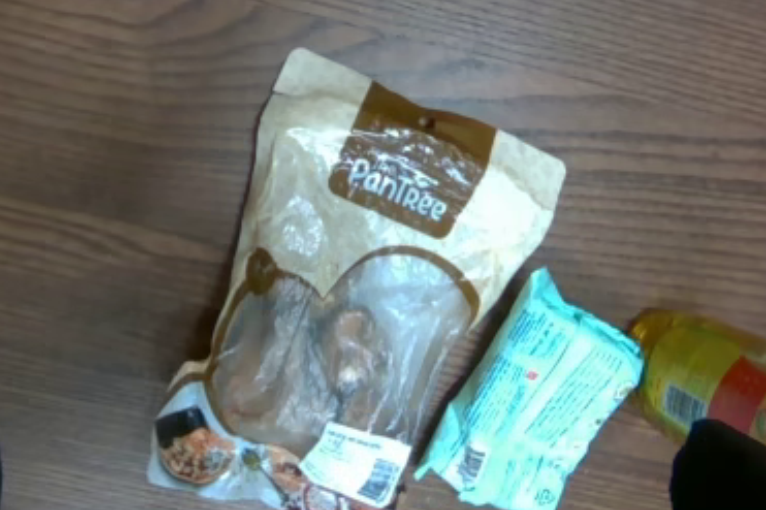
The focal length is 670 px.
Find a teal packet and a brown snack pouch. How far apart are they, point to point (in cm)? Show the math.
Teal packet: pixel (554, 376), depth ≈ 33.6 cm
Brown snack pouch: pixel (403, 197), depth ≈ 33.2 cm
Offset across the image ≈ 11.8 cm
Depth offset = 33.6 − 33.2 = 0.4 cm
Total distance = √(offset across the image² + depth offset²) = √(11.8² + 0.4²) = 11.8 cm
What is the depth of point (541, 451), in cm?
34.8
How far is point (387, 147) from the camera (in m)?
0.326
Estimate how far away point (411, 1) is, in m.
0.341
